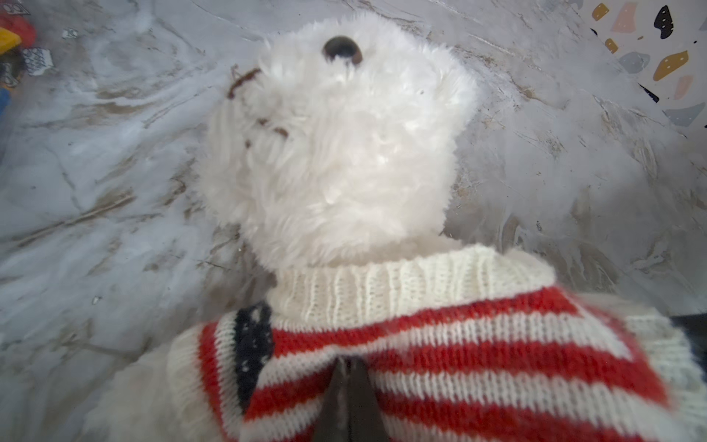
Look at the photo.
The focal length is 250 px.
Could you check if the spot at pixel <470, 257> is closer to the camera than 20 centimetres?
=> Yes.
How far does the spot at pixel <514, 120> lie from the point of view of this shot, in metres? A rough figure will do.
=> 0.27 metres.
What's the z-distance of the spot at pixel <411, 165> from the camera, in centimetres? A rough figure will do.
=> 10 centimetres.
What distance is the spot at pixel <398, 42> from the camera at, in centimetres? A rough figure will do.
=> 11 centimetres.
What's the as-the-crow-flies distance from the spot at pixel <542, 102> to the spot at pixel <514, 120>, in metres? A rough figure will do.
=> 0.07 metres.
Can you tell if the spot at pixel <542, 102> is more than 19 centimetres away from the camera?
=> Yes.
